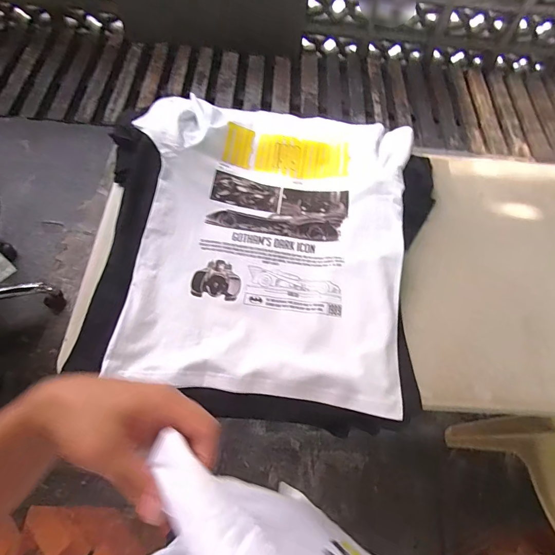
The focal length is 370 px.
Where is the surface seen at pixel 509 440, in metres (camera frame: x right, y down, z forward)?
(0.651, 0.457, 1.033)

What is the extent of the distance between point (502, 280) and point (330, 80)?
6.774 feet

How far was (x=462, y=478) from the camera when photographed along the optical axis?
1.28m

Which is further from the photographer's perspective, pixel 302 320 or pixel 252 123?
pixel 252 123

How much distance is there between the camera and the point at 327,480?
128.7 cm

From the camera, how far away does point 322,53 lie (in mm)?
2518

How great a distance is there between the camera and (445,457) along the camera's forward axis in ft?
4.30

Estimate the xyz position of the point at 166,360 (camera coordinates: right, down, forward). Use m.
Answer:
(-0.185, 0.138, 0.612)

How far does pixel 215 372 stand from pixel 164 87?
2.21 m

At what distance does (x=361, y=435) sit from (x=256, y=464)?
39.1 cm

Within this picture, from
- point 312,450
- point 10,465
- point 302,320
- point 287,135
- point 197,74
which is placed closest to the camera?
point 10,465

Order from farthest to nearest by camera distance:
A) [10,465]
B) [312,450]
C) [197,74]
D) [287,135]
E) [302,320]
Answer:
[197,74], [312,450], [287,135], [302,320], [10,465]

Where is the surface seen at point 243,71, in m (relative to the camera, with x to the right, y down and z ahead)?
(-0.217, -1.331, 2.371)

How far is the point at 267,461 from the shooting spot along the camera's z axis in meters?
1.28

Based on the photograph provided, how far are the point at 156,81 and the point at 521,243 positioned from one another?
2.28 metres

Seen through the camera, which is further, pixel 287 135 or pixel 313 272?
pixel 287 135

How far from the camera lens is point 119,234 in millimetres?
716

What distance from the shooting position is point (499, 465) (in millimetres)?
1283

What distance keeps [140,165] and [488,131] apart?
7.519 ft

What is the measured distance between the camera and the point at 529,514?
4.005 ft

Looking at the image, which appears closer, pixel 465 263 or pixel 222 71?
pixel 465 263

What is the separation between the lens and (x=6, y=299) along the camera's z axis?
4.532 ft

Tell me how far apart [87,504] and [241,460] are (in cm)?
51.6
